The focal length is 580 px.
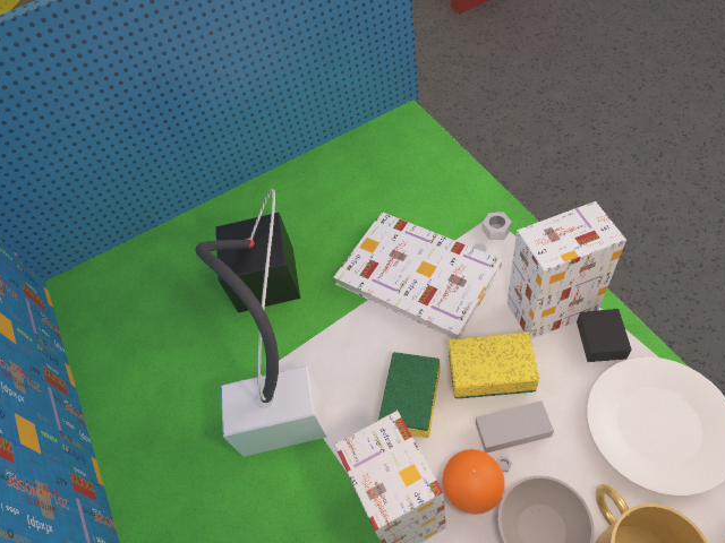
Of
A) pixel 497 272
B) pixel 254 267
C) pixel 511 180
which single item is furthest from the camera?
pixel 511 180

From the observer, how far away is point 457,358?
75.6 centimetres

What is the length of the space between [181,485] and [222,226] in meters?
0.36

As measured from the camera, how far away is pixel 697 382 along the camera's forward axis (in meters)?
0.72

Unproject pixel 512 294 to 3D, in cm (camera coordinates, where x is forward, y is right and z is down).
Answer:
(79.7, 20.6, 3.2)

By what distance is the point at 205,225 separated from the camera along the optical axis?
1.00m

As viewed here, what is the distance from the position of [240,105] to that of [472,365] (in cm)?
54.2

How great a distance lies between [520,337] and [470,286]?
113mm

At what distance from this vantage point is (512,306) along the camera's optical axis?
815 millimetres

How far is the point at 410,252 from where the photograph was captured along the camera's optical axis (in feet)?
2.90

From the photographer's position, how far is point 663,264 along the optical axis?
1.74 meters

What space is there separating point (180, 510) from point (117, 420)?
0.17 meters

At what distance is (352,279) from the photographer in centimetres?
87.1

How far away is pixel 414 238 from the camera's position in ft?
2.95

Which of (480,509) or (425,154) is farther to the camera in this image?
(425,154)

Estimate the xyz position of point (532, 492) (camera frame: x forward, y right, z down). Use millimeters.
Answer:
(676, 199, 258)

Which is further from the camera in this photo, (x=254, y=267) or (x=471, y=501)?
(x=254, y=267)
